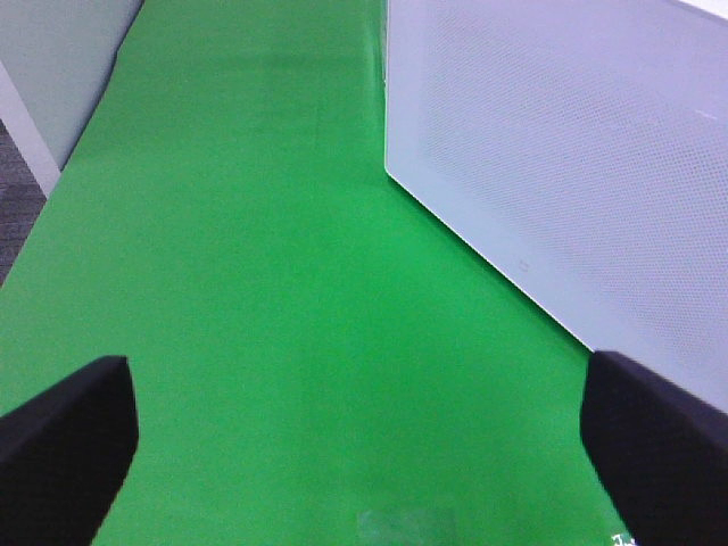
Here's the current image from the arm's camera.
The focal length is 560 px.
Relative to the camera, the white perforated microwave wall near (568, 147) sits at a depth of 33.8 cm.
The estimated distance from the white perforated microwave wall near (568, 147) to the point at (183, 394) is 30.0 cm.
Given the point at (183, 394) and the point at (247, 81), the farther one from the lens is the point at (247, 81).
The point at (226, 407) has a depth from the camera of 38.3 cm.
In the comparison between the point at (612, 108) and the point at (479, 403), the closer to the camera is the point at (612, 108).
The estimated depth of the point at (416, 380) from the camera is 39.0 cm.
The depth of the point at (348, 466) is 35.1 cm.
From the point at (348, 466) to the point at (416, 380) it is 7.5 cm.
